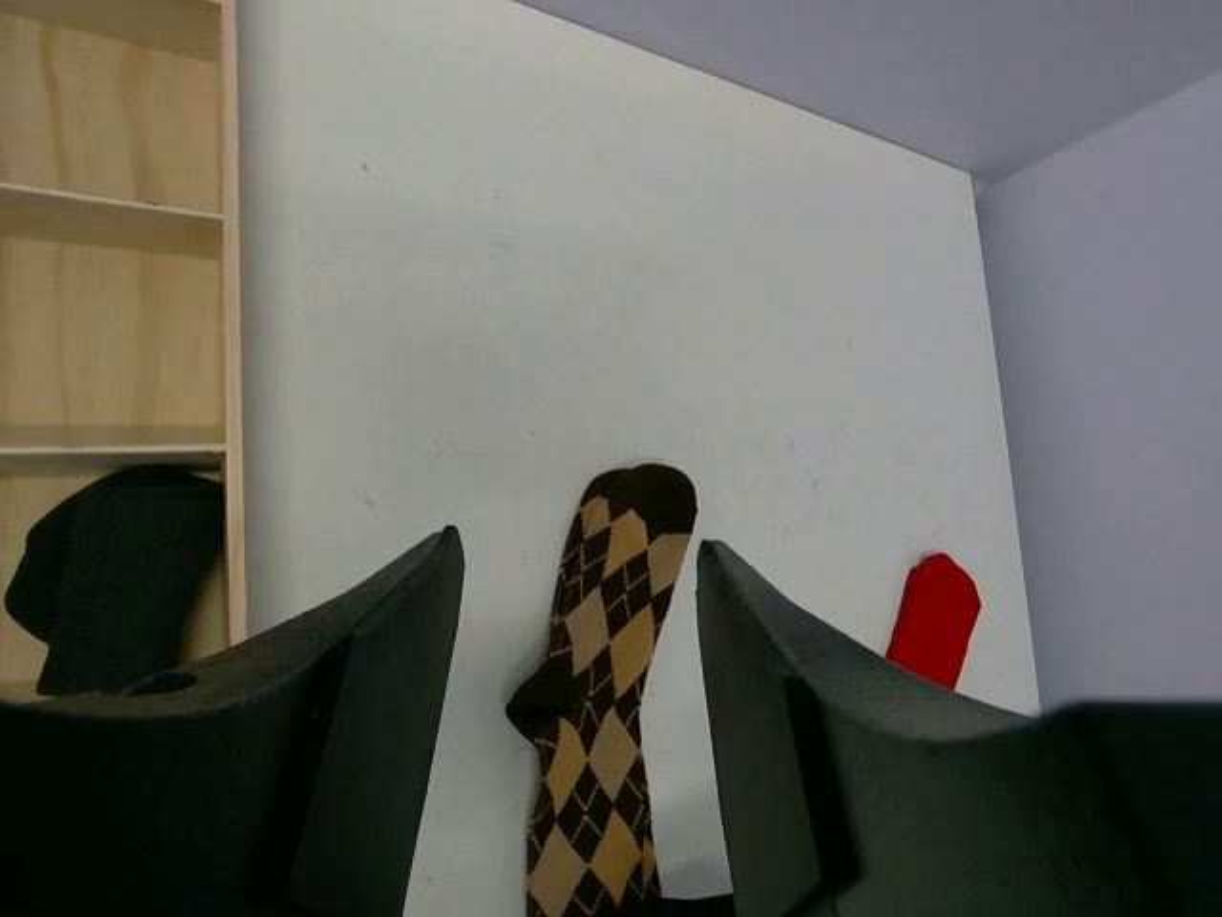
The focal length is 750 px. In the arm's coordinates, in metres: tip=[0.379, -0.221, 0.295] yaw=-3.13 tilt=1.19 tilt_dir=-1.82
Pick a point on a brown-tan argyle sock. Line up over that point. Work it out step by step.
Brown-tan argyle sock: at (592, 864)
Going straight down, the gripper lands at: (307, 601)
Gap right in the picture: about 0.168 m
Gap up in the picture: about -0.144 m
Picture right, in the arm's axes = (cos(yaw), sin(yaw)) = (cos(-3.13), sin(-3.13)) = (-1.000, -0.012)
Picture up, in the arm's axes = (-sin(yaw), cos(yaw)) = (0.012, -1.000)
Move = gap right * picture right + gap up * picture up = 0.168 * (-1.000, -0.012) + (-0.144) * (0.012, -1.000) = (-0.170, 0.142) m
Target = tip + move = (0.379, -0.221) + (-0.170, 0.142) = (0.209, -0.079) m
Distance to move = sqrt((-0.170)^2 + 0.142^2) = 0.222 m
Lined up to begin with (within 0.02 m)? 0.222 >= 0.02, so no
